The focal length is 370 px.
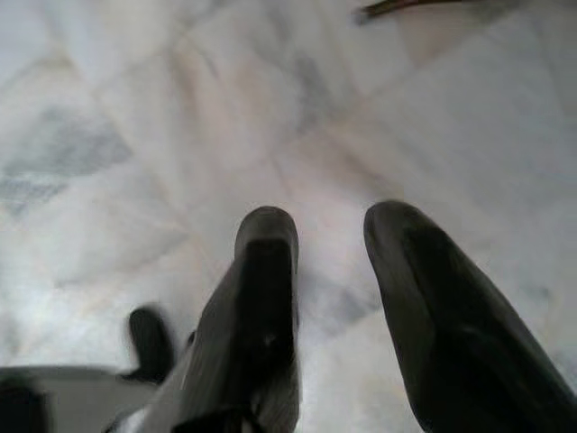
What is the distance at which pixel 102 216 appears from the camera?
25.62 inches

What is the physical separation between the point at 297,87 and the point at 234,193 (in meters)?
0.22

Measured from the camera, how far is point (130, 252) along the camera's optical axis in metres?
0.65

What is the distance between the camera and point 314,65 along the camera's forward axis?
662 millimetres

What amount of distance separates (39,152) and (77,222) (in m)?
0.15

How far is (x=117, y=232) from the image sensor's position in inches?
25.53

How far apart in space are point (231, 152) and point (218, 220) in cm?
12.3

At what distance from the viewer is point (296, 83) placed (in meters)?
0.66

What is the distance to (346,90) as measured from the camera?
0.67 m

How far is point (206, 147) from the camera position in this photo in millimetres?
655

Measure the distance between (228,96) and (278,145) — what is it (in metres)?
0.13

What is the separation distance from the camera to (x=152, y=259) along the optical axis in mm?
645

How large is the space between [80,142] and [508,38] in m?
0.98

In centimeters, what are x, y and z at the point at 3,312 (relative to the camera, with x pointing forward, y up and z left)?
(64.4, -17.8, 50.8)

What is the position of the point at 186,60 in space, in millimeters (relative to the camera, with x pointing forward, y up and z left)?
(665, 278, 188)

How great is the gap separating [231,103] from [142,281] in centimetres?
35.6

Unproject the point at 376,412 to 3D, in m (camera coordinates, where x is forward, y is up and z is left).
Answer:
(0.626, -0.346, -0.151)

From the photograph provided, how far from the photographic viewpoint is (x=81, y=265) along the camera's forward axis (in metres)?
0.65
